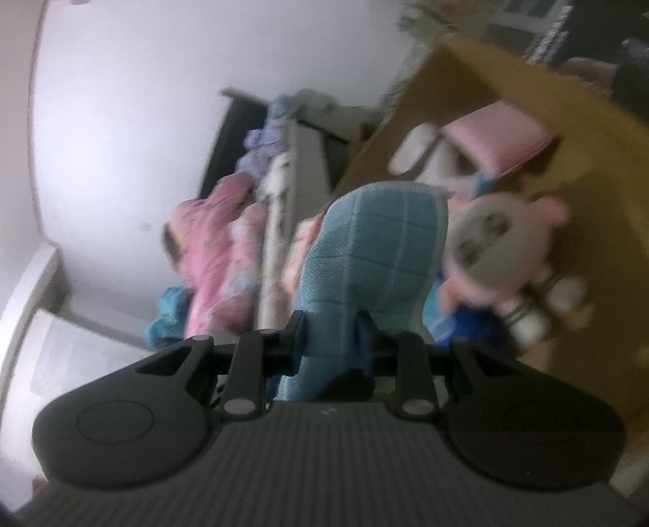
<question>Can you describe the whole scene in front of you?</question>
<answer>My gripper is holding a blue cloth item with a pale checked pattern. To the right is an open cardboard box with a pink and grey stuffed toy and a pink item inside, and to the left is a pile of pink, white and lilac fabrics near a pale wall.</answer>
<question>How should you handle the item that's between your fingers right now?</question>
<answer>I should keep a gentle but steady grip, since it looks like soft fabric that could bend or slip.</answer>
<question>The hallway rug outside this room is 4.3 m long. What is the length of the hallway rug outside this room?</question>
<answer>The hallway rug is 4.3 m long.</answer>
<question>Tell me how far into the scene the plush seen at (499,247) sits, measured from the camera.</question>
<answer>0.20 m.</answer>
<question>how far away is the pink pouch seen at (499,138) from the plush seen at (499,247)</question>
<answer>0.13 m.</answer>
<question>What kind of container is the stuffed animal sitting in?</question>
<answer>An open cardboard box</answer>
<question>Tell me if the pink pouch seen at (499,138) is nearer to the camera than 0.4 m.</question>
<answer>Yes.</answer>
